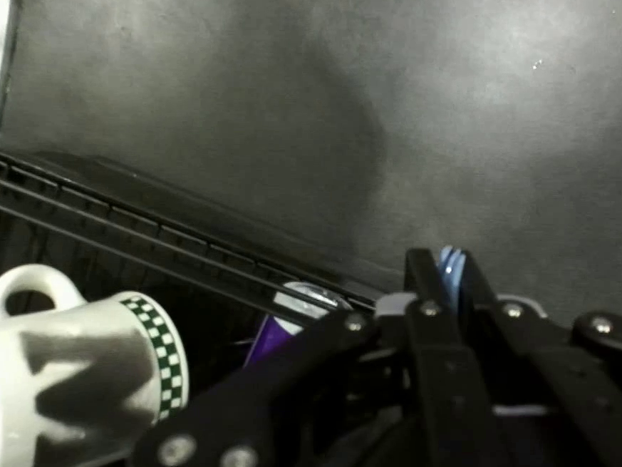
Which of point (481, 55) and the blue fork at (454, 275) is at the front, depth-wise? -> the blue fork at (454, 275)
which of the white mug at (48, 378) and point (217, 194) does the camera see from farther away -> point (217, 194)
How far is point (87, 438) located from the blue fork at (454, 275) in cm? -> 16.3 centimeters
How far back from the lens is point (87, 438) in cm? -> 21.8 centimeters
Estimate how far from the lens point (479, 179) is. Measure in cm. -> 31.1 centimeters
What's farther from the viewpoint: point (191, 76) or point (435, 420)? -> point (191, 76)
